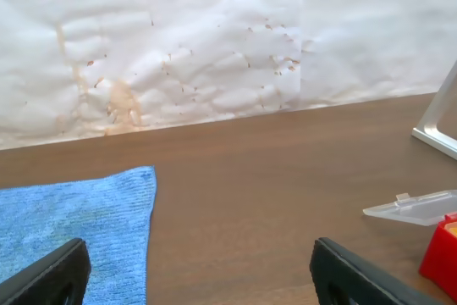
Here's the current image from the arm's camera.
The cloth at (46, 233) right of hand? no
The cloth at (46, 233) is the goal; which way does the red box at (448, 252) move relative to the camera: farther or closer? farther
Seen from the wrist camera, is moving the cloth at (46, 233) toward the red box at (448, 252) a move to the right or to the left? right
